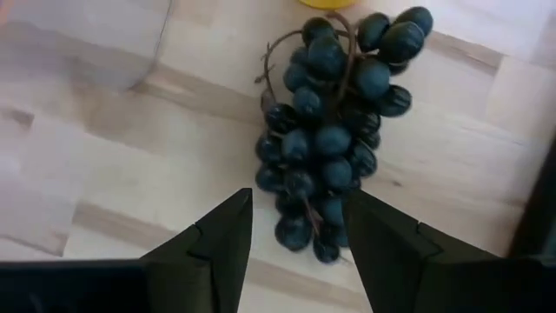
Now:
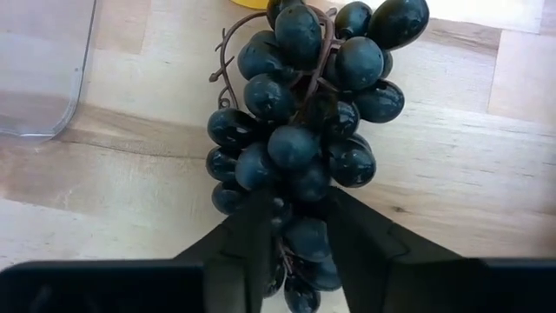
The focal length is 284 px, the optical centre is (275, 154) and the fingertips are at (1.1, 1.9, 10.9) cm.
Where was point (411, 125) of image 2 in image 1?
[417, 120]
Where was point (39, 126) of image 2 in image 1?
[119, 76]
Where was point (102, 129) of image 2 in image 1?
[170, 86]
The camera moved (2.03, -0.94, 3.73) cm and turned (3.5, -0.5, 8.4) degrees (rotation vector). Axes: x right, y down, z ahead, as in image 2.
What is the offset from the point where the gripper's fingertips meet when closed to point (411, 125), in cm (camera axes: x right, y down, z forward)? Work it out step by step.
Match in image 1: (417, 120)
Lens distortion: small
Without the rotation = (417, 120) rotated by (-3.5, 0.5, -8.4) degrees = (414, 117)
Shift in y = 117 - 125 = -8 px, too small to triangulate
Depth ≈ 14.2 cm
Right of the camera = (x - centre x) · depth / focal length = (411 - 275) · 14.2 / 284 = 6.8 cm
Down from the camera = (y - centre y) · depth / focal length = (125 - 154) · 14.2 / 284 = -1.4 cm
Offset = (right, down, depth) - fingertips = (6.8, -1.4, 14.2) - (1.1, 1.9, 10.9) = (5.7, -3.3, 3.3) cm
Between the fingers? no
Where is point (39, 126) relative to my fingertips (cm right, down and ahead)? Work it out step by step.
Match in image 1: (119, 76)
Lens distortion: small
Without the rotation = (119, 76) rotated by (-3.5, 0.5, -8.4) degrees = (116, 118)
Shift in x = 116 - 39 = 77 px
Pixels from centre = 116 - 275 = -159 px
Depth = (focal length · move right - pixels from centre · move ahead) / shift = (284 · 2.03 - (-159) · 3.73) / 77 = (576.52 - (-593.07)) / 77 = 1169.59 / 77 = 15.2 cm
Right of the camera ≈ -12.8 cm
Down from the camera ≈ -1.5 cm
Offset = (right, down, depth) - fingertips = (-12.8, -1.5, 15.2) - (1.1, 1.9, 10.9) = (-13.9, -3.4, 4.3) cm
Between the fingers? no
